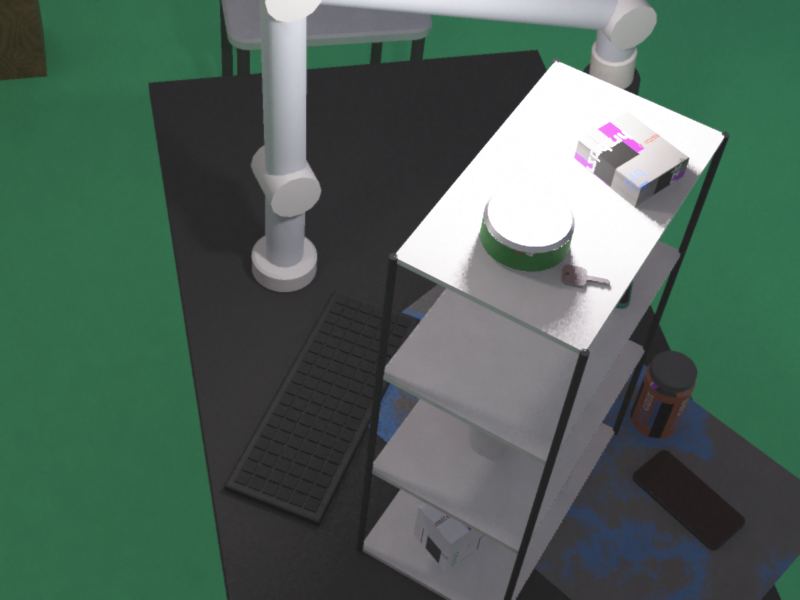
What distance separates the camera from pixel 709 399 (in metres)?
2.771

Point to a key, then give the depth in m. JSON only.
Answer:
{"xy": [579, 277], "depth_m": 1.180}

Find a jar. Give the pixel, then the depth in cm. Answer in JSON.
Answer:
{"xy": [663, 394], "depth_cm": 166.6}

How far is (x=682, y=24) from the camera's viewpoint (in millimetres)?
3598

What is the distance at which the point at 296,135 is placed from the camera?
1.652m

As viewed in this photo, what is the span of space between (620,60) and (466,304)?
58.6 centimetres

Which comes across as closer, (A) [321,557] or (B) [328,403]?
(A) [321,557]

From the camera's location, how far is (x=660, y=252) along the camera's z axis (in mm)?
1461

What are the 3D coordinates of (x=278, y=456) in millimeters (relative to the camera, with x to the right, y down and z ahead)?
(-156, 201, 1663)

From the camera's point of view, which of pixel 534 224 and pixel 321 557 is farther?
pixel 321 557

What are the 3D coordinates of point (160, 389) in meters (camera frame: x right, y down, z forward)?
(-0.495, 0.185, 2.673)

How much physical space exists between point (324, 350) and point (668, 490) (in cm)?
49.5

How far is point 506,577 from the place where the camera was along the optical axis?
62.46 inches

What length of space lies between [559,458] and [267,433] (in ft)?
1.326

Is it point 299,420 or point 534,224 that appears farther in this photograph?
point 299,420

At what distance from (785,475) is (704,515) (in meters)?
0.143

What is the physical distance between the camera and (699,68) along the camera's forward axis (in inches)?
137.04

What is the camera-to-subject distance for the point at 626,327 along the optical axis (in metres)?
1.387

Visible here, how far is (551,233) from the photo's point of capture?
116.9 centimetres
